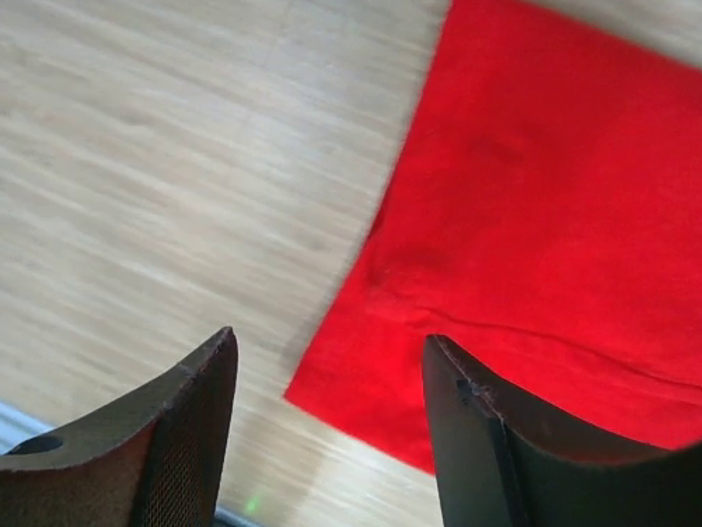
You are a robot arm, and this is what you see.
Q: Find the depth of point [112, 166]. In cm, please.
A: 26.2 cm
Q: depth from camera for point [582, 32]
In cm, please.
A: 18.5 cm
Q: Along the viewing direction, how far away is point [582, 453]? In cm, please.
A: 6.7 cm
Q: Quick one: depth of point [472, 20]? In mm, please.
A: 192 mm
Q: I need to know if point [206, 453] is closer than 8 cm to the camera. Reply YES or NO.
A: NO
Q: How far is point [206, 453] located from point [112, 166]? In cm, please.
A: 19.5 cm
